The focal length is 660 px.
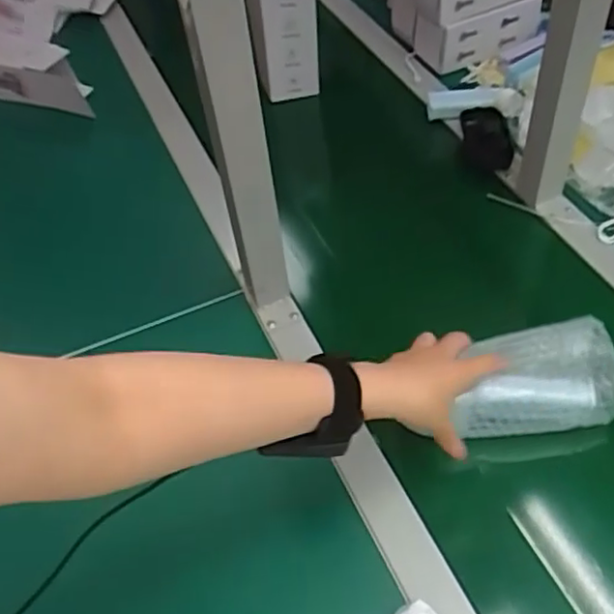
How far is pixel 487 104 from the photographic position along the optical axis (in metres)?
0.880

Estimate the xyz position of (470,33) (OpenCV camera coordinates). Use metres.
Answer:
(0.234, -0.390, 0.955)

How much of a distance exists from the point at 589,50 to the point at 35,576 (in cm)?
69.1

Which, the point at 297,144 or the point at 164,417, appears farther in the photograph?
the point at 297,144

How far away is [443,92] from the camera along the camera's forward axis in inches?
35.83

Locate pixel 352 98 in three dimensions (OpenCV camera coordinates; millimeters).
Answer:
(70, -315, 1018)

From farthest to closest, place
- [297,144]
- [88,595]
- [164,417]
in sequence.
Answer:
[297,144]
[88,595]
[164,417]

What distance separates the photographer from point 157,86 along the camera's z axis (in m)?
1.052

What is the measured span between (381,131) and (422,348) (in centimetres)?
53.9

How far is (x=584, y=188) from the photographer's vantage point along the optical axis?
0.773 m

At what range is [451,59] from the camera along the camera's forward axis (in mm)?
976

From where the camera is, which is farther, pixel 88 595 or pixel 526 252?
pixel 526 252

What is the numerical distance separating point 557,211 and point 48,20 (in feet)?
2.834

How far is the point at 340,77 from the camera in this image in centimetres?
105.5

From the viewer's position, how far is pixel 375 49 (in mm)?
1057

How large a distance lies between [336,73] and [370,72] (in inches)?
2.33

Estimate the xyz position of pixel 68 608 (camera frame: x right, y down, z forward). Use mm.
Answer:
(-178, 226, 497)

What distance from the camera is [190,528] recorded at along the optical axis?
0.512 m

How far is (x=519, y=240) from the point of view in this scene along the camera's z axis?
0.806 m

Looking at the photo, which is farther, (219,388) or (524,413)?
(524,413)

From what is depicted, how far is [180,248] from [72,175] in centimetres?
21.4

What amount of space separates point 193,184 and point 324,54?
0.988 feet

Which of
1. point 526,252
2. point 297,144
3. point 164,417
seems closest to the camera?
point 164,417
